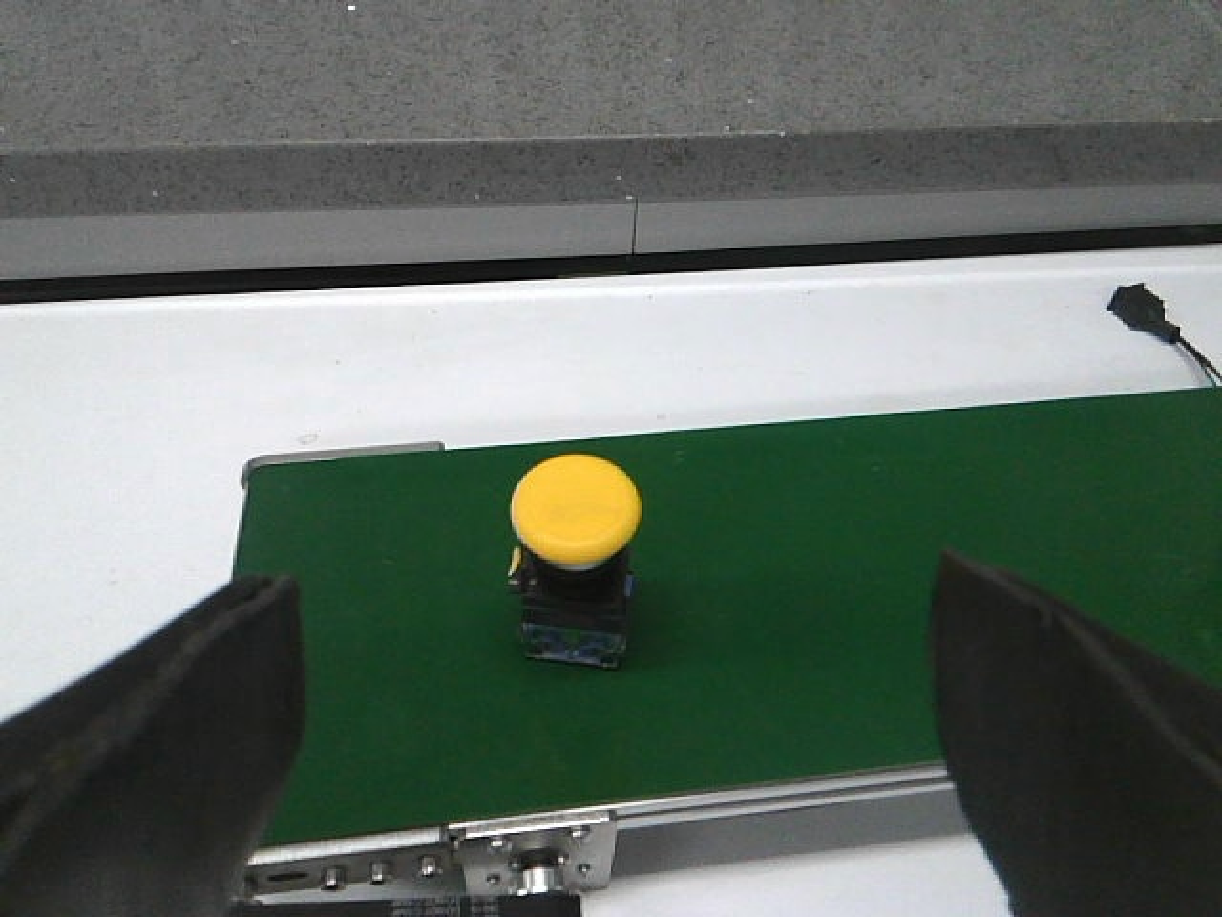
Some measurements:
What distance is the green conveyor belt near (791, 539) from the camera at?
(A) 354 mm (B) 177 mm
A
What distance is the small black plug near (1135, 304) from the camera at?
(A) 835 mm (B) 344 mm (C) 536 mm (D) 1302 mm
C
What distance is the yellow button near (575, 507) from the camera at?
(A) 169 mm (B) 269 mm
B
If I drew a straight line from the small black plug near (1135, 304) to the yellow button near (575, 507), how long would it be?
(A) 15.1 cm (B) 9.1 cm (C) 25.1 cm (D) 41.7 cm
D
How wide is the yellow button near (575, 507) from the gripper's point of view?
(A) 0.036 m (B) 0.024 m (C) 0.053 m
A
